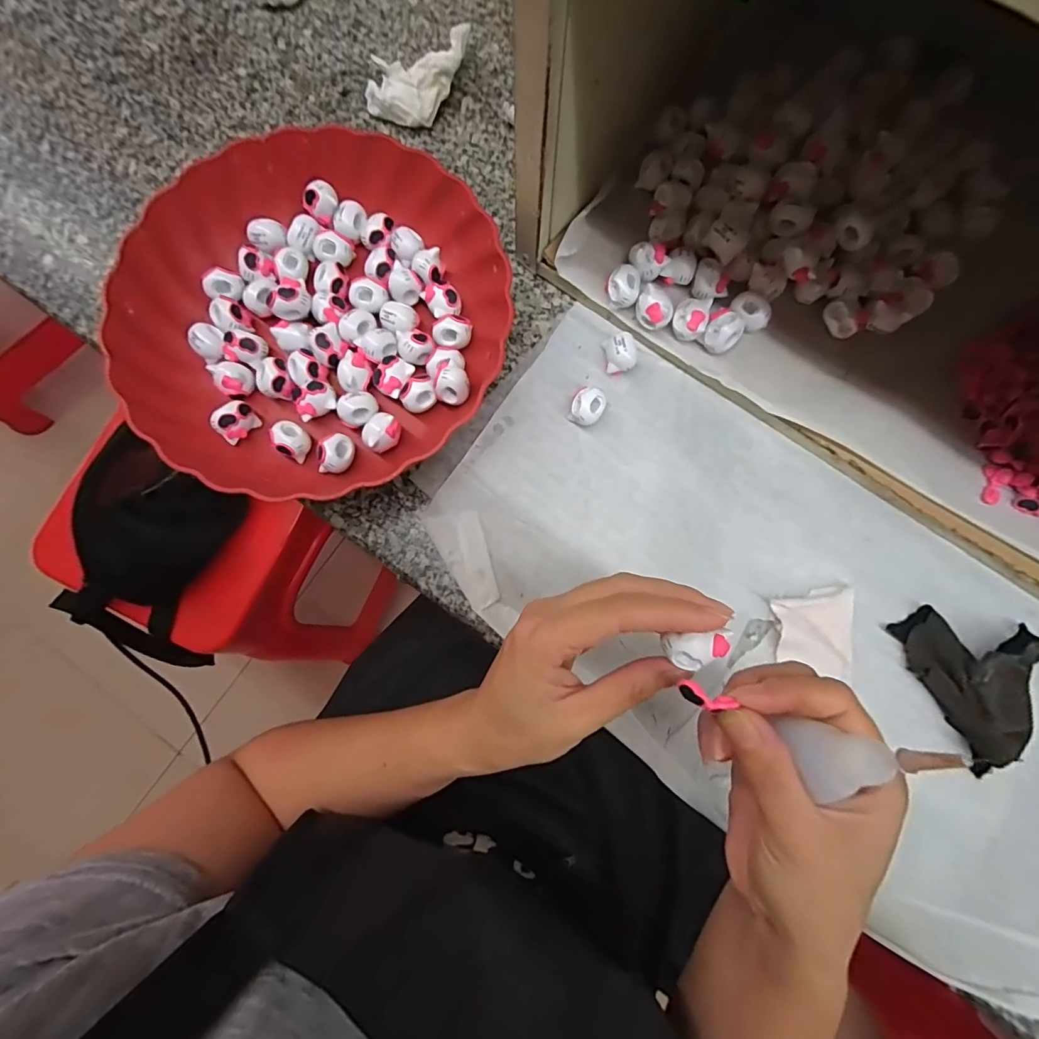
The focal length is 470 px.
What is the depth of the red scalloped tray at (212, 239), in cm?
31.9
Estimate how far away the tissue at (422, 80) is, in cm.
35.1
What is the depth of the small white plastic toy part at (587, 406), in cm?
31.6
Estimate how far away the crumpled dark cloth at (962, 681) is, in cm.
28.2
